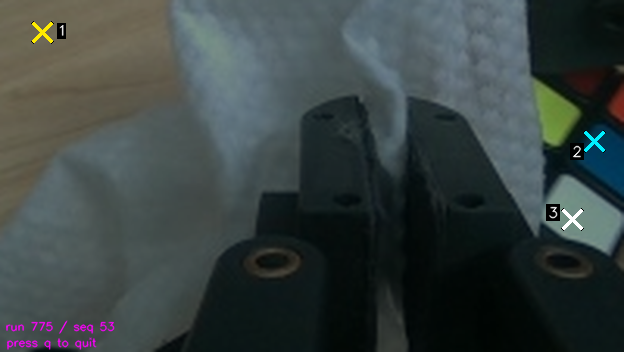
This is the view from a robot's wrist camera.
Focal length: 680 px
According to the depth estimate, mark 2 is 14 centimetres from the camera.
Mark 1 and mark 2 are 15 centimetres apart.
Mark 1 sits 19 centimetres from the camera.
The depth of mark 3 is 13 centimetres.
